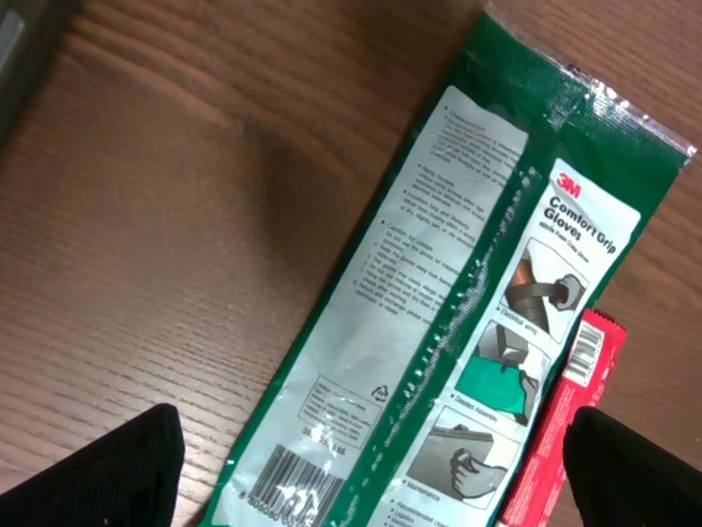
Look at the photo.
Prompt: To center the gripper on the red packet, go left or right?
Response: right

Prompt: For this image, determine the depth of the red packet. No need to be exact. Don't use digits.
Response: two hundred sixty millimetres

